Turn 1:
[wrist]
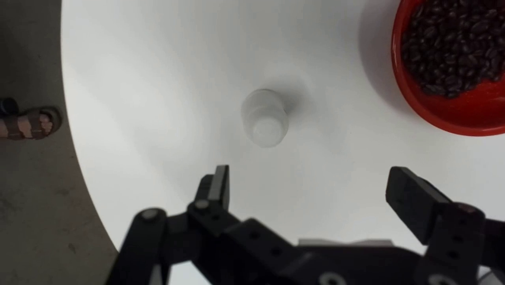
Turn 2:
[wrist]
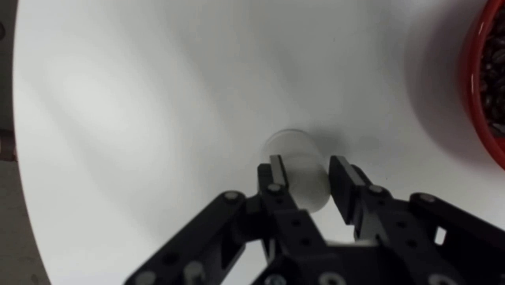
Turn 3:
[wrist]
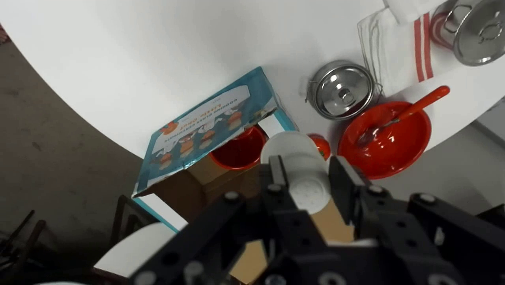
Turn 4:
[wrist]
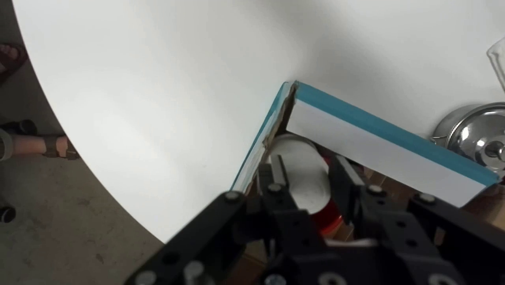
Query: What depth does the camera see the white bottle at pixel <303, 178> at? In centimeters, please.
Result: 16.6cm.
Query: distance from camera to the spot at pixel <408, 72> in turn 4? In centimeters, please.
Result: 32.9cm.
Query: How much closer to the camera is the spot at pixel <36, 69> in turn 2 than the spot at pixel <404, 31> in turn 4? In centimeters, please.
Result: 10.0cm.
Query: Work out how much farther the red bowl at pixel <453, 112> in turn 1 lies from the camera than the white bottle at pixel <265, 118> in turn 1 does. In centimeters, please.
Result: 4.2cm.
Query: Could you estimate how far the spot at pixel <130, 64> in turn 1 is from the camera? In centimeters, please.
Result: 28.6cm.
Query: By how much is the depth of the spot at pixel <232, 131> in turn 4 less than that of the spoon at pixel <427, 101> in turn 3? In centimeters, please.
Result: 8.3cm.
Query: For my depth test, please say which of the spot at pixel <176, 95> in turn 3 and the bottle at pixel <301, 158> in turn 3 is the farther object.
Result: The spot at pixel <176, 95> in turn 3.
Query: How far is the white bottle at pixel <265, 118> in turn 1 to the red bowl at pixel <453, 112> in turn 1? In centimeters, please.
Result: 17.8cm.
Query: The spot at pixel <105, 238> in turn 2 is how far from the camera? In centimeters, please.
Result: 25.1cm.
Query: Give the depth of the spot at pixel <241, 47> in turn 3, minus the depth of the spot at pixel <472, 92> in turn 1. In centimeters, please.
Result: 17.9cm.
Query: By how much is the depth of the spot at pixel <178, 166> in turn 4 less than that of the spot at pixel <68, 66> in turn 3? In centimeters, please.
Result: 6.4cm.
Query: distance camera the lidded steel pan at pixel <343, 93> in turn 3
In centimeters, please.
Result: 46.8cm.
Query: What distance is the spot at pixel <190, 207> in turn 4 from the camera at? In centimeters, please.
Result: 39.8cm.
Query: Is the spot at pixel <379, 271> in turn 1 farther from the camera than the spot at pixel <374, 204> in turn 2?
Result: No.
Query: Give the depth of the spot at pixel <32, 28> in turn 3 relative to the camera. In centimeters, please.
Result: 41.3cm.
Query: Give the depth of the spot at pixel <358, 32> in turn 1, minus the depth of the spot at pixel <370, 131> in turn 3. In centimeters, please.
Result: -25.7cm.
